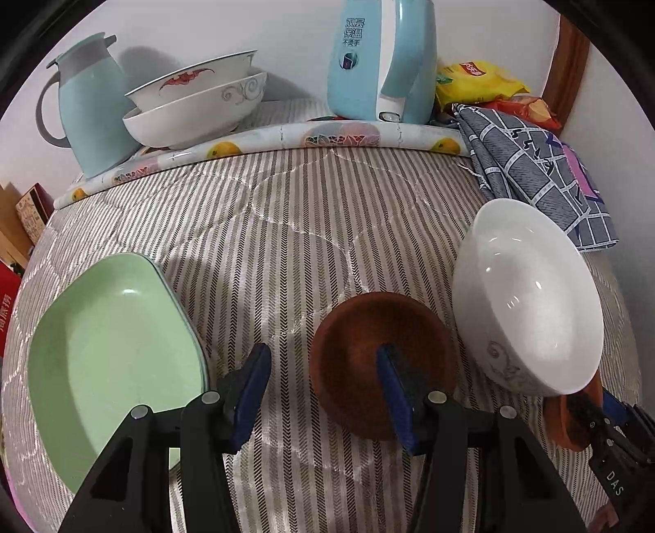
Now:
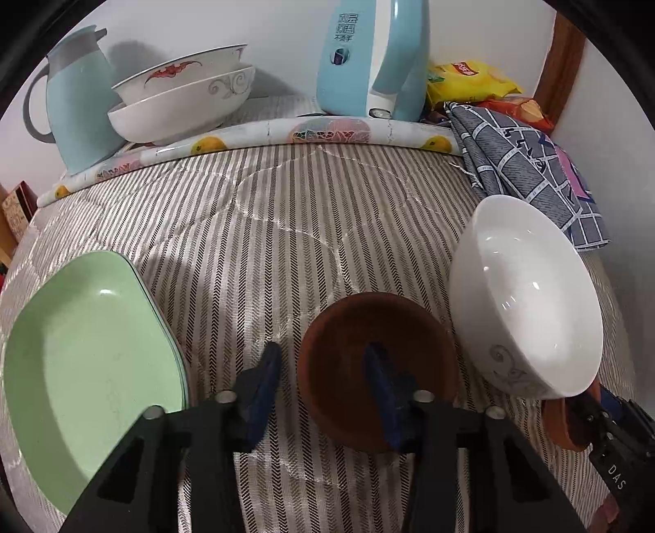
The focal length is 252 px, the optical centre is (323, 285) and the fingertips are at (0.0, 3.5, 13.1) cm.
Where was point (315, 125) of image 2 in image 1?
[326, 129]
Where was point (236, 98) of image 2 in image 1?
[249, 104]
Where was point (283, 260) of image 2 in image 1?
[298, 262]
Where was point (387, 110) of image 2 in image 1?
[396, 114]
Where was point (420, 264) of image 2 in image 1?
[427, 265]
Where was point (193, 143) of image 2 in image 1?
[209, 148]
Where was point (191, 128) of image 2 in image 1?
[206, 132]
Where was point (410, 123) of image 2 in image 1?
[419, 126]
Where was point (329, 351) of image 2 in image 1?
[339, 346]
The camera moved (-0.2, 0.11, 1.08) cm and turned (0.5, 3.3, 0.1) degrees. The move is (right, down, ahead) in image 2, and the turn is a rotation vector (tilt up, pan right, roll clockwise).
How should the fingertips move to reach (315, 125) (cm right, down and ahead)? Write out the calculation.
In image 1: (326, 129)
Lens distortion: too large to triangulate
Depth ≈ 21.0 cm
Right of the camera ≈ -0.8 cm
Down from the camera ≈ -15.6 cm
Offset = (right, down, depth) − fingertips = (-0.8, -15.6, 21.0) − (0.0, 3.5, 13.1) = (-0.8, -19.1, 7.9) cm
Between the fingers? no
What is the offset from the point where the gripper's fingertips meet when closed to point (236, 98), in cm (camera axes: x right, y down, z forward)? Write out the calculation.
In image 1: (249, 104)
Lens distortion: too large to triangulate
Depth ≈ 20.7 cm
Right of the camera ≈ -9.5 cm
Down from the camera ≈ -20.3 cm
Offset = (right, down, depth) − fingertips = (-9.5, -20.3, 20.7) − (0.0, 3.5, 13.1) = (-9.5, -23.8, 7.6) cm
Between the fingers? no
